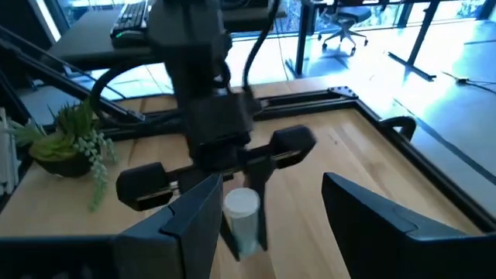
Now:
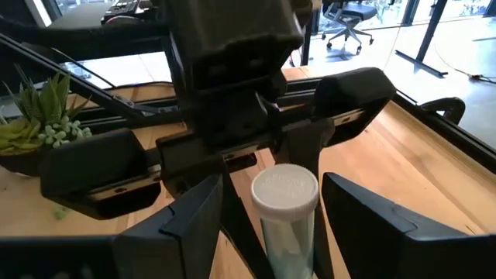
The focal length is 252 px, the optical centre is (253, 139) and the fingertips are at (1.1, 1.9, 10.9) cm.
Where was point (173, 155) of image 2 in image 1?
[185, 177]
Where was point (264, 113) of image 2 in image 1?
[235, 158]
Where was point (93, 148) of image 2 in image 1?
[142, 174]
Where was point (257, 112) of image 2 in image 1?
[231, 157]
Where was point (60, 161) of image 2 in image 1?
[125, 181]
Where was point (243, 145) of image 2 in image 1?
[225, 170]
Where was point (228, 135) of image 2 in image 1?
[216, 166]
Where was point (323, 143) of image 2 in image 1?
[274, 169]
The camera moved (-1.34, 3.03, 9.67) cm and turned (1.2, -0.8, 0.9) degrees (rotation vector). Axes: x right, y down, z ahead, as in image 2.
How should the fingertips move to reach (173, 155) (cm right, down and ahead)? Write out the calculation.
Match in image 1: (185, 177)
Lens distortion: small
Without the rotation = (185, 177) rotated by (-1.2, 0.8, -0.9) degrees = (189, 183)
Disparity in y = 183 - 155 = 28 px
Pixels from centre = 183 - 139 = 44 px
Depth = (focal length * move down - pixels from centre * move ahead) / disparity = (252 * 3.03 - 44 * 9.67) / 28 = (763.56 - 425.48) / 28 = 338.08 / 28 = 12.1 cm
Right of the camera = (x - centre x) * depth / focal length = (173 - 253) * 12.1 / 252 = -3.8 cm
Down from the camera = (y - centre y) * depth / focal length = (155 - 139) * 12.1 / 252 = 0.8 cm
Offset = (right, down, depth) - fingertips = (-3.8, 0.8, 12.1) - (1.1, 1.9, 10.9) = (-4.9, -1.1, 1.2) cm
Between the fingers? maybe
